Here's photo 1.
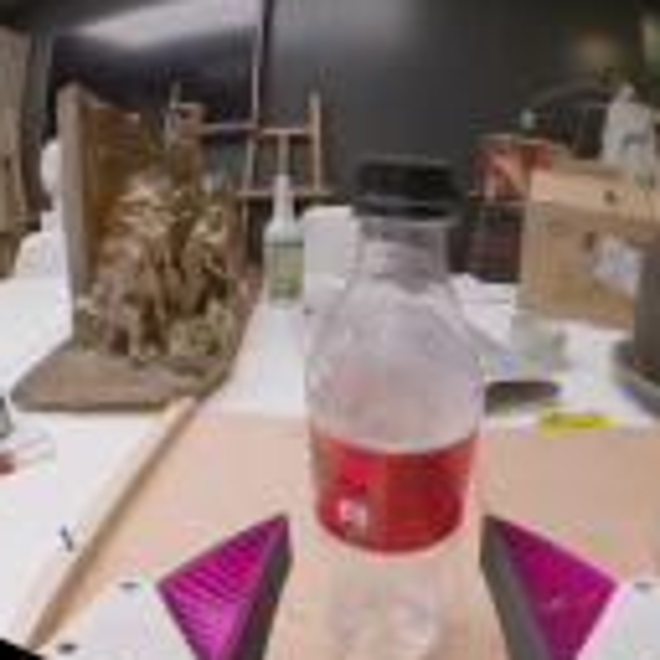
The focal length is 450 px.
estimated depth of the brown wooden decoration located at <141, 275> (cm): 47.7
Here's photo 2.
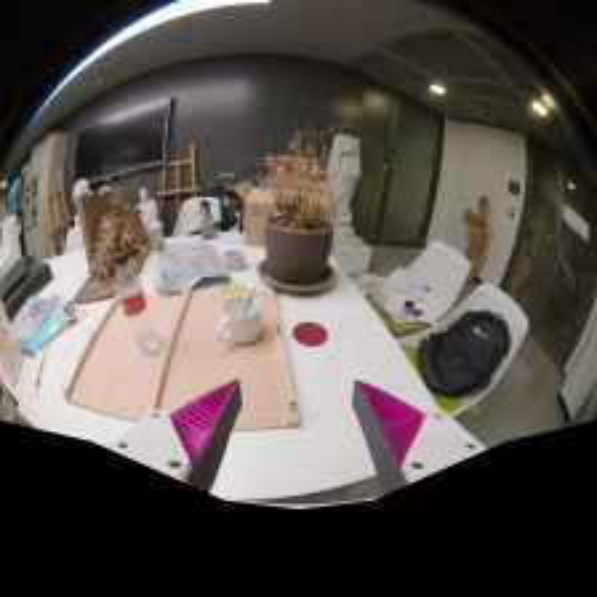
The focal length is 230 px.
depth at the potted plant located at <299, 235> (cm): 64.2
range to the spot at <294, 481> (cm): 27.9
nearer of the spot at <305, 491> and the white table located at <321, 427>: spot at <305, 491>
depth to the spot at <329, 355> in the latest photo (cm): 52.8
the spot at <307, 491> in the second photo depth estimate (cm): 26.3
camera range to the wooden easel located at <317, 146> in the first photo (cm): 222.6
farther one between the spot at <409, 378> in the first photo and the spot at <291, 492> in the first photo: spot at <291, 492> in the first photo
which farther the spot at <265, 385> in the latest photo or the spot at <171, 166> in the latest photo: spot at <171, 166> in the latest photo
